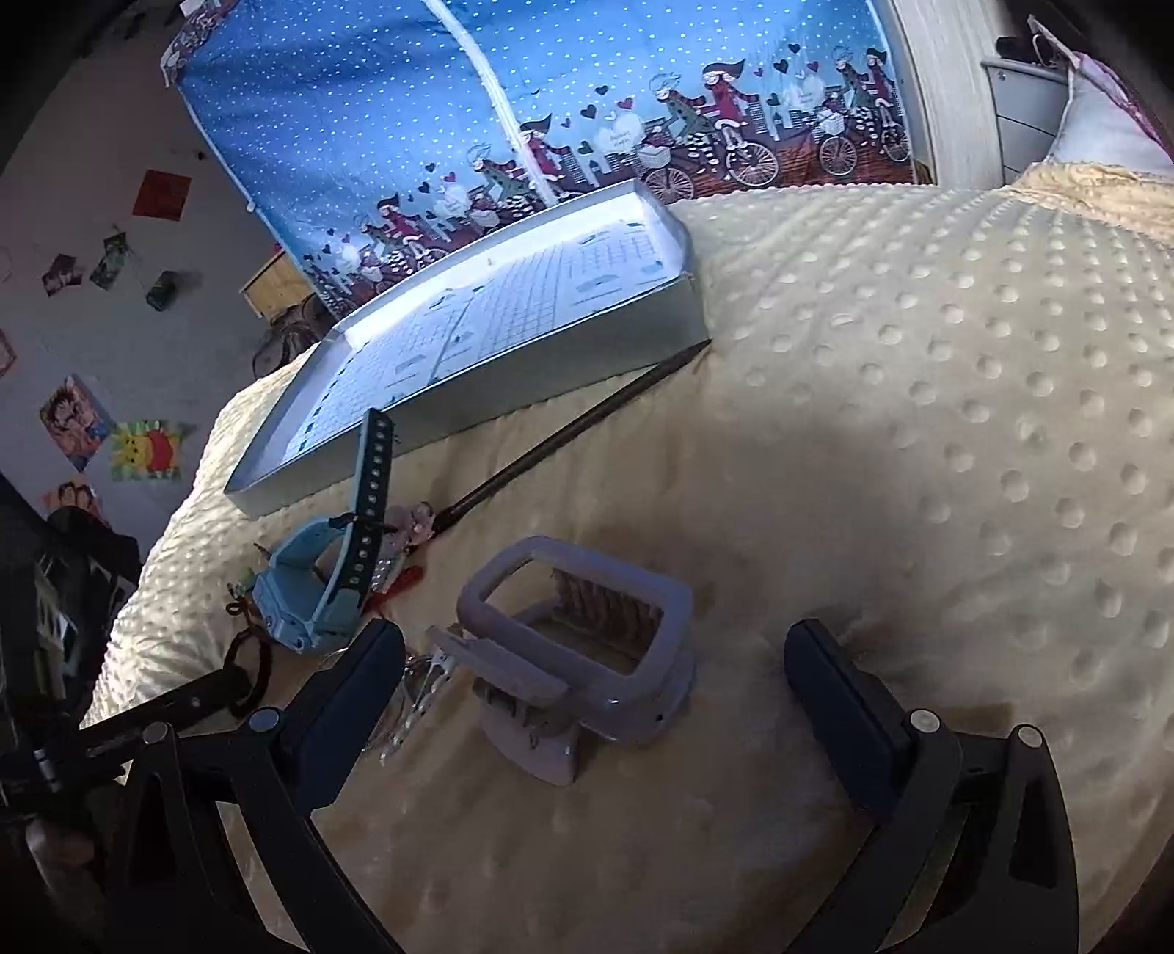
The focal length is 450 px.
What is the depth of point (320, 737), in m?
0.063
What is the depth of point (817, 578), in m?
0.110
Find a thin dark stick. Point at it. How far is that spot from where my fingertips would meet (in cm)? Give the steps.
Where the fingertips would meet: pixel (594, 619), depth ≈ 12.9 cm
Thin dark stick: pixel (613, 402), depth ≈ 17.9 cm
Forward = object depth - fingertip depth = 17.9 - 12.9 = 5.0 cm
Right of the fingertips ≈ 0.8 cm
Down from the fingertips ≈ -7.4 cm
Straight-line distance = √(forward² + right² + down²) = √(5.0² + 0.8² + (-7.4)²) = 9.0 cm
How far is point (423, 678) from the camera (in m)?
0.138
